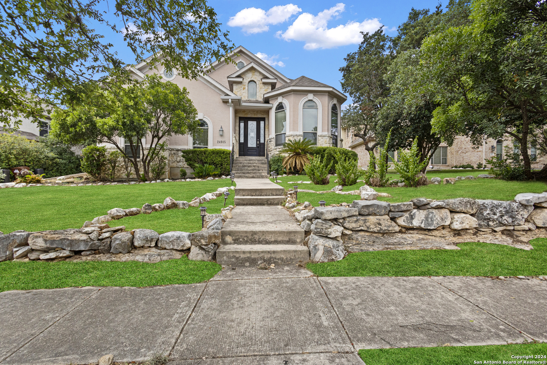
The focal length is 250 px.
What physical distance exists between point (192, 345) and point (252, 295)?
75 centimetres

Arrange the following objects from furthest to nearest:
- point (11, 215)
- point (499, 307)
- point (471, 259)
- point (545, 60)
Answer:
point (11, 215) → point (545, 60) → point (471, 259) → point (499, 307)

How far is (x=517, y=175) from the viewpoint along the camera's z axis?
24.2 ft

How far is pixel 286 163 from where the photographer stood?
11930 millimetres

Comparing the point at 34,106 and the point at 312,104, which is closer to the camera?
the point at 34,106

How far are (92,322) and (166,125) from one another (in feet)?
36.0

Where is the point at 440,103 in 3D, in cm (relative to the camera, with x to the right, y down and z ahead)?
(510, -239, 748)

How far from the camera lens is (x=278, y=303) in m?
2.18

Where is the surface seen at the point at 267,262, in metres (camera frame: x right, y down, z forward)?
(-0.07, 1.01, 3.11)

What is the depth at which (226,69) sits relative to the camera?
18.0 meters

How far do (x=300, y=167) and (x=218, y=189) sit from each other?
5447 mm

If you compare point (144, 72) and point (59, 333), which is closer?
point (59, 333)

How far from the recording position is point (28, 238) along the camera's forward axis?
303cm

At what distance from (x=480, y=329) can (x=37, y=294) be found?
12.6 ft

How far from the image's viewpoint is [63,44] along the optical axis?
4.36 m

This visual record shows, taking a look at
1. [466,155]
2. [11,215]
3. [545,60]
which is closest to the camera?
[545,60]

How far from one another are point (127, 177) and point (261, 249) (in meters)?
12.2

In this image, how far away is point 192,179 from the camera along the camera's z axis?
12727mm

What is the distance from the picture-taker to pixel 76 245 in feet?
9.96

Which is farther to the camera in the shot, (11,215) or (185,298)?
(11,215)

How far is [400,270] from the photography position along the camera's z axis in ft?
9.27

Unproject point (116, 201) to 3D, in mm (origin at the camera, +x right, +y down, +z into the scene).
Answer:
(-3749, 449, 5879)

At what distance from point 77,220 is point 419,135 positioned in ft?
45.5
